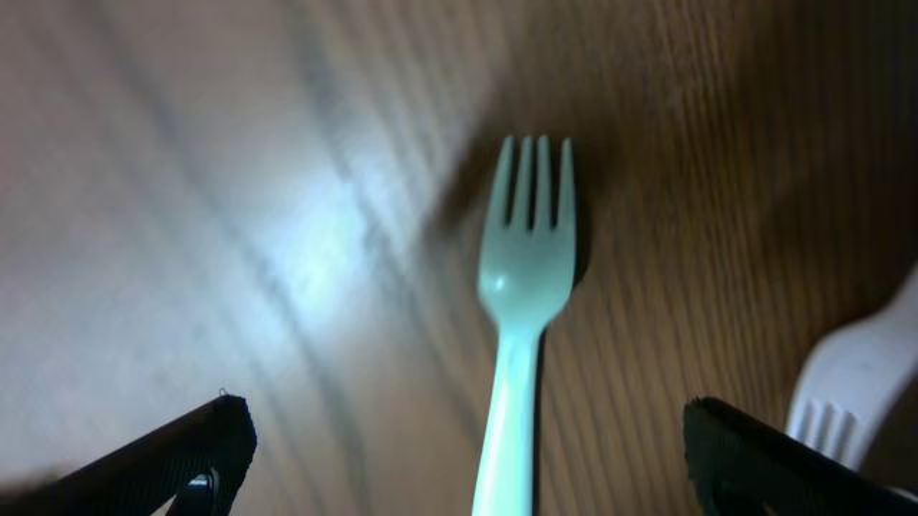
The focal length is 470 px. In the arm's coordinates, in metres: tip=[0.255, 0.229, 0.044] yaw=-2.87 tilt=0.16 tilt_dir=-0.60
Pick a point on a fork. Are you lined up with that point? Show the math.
Fork: at (527, 251)
Spot straight below the gripper: (477, 308)
Gap right in the picture ≈ 0.014 m
Gap up in the picture ≈ 0.023 m
Picture right, in the arm's axes = (cos(yaw), sin(yaw)) = (cos(-2.87), sin(-2.87)) = (-0.963, -0.268)
Picture up, in the arm's axes = (-sin(yaw), cos(yaw)) = (0.268, -0.963)
Move = gap right × picture right + gap up × picture up = 0.014 × (-0.963, -0.268) + 0.023 × (0.268, -0.963) = (-0.007, -0.026) m
New position = tip + move = (0.255, 0.229) + (-0.007, -0.026) = (0.248, 0.203) m
Length of the move = √((-0.007)² + (-0.026)²) = 0.027 m
Lined up (within 0.02 m)? 0.027 ≥ 0.02, so no
